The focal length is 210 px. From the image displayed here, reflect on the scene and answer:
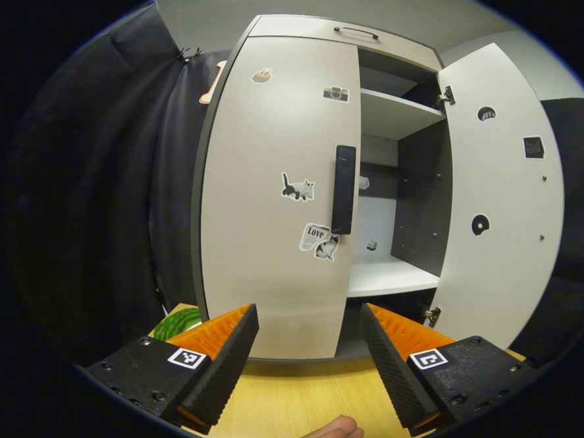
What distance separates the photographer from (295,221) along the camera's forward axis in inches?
12.57

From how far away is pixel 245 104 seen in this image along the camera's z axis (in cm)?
29.3

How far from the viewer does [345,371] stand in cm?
42.5

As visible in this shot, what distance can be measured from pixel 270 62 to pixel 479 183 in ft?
1.516

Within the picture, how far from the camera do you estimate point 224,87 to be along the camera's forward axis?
0.287 metres

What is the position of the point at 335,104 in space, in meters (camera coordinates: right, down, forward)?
(0.069, -0.219, 0.301)

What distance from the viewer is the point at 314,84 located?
296mm

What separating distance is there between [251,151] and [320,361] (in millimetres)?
493

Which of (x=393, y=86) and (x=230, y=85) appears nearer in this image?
(x=230, y=85)

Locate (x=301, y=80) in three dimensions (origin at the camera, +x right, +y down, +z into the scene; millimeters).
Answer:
(10, -274, 294)

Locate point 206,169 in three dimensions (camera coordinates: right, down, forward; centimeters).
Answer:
(-13.4, -8.6, 30.1)

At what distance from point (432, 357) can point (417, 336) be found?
3.1cm

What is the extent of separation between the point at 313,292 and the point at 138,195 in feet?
2.297

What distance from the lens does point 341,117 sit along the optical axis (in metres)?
0.304

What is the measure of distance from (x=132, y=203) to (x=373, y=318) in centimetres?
78.8

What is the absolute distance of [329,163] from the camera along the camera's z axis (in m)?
0.311

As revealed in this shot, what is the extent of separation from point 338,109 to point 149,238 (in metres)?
0.810

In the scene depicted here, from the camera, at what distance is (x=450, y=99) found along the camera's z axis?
0.291 metres

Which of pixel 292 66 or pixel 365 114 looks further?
pixel 365 114

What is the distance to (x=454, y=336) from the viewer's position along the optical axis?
0.268 meters

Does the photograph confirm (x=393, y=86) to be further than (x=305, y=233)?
Yes
